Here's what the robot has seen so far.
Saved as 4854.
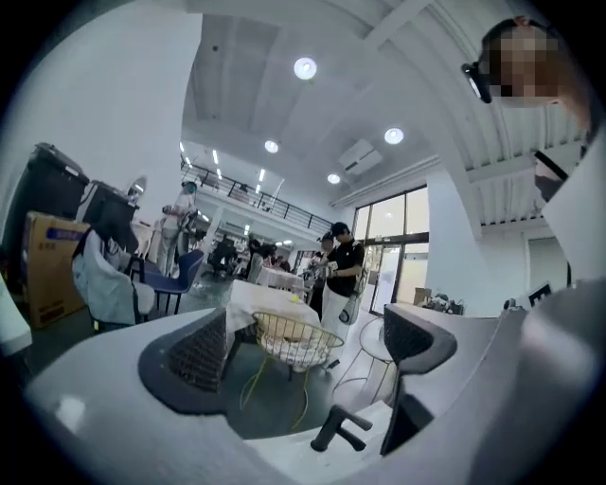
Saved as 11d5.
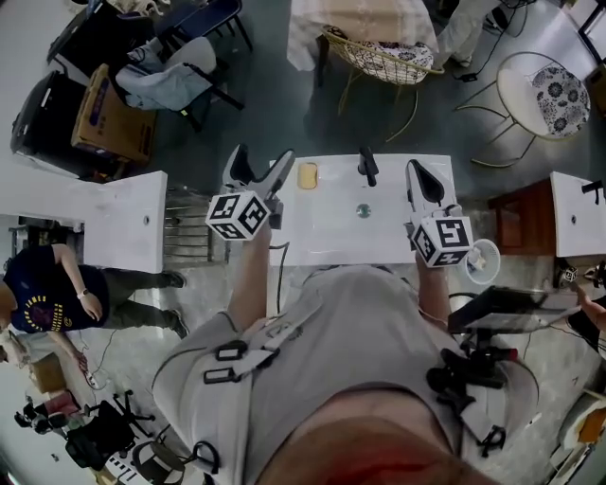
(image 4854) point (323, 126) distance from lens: 4.34 m
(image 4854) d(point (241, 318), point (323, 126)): 5.89 m
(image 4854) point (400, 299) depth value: 3.68 m
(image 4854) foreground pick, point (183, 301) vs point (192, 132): point (183, 301)
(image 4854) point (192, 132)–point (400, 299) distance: 10.49 m
